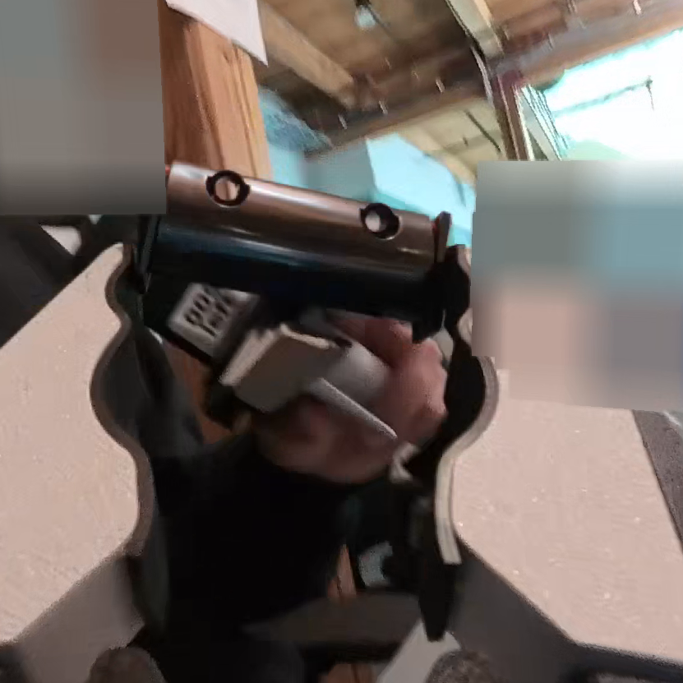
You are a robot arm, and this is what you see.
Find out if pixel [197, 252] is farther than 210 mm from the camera No.
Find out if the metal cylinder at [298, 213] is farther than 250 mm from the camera No.
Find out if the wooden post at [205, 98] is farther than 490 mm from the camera Yes.
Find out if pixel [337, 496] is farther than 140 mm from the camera Yes.
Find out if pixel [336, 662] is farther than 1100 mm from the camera No.
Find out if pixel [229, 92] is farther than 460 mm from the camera Yes.
